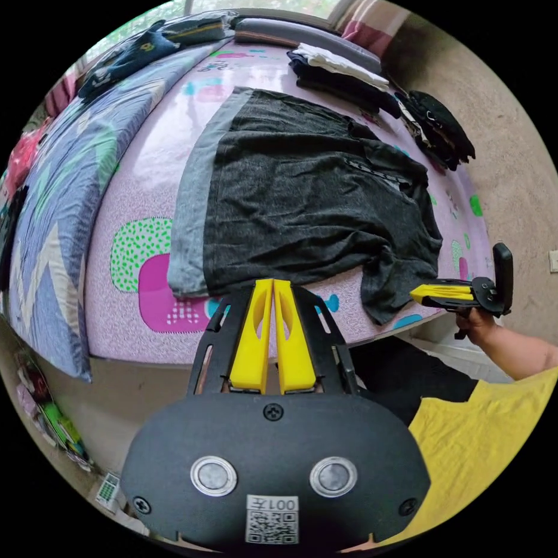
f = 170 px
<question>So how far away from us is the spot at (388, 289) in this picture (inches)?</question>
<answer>Somewhere near 10.3 inches.</answer>
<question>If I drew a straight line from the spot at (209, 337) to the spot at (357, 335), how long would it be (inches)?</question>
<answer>roughly 10.3 inches</answer>
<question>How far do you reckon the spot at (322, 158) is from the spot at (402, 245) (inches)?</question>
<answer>Close to 9.5 inches.</answer>
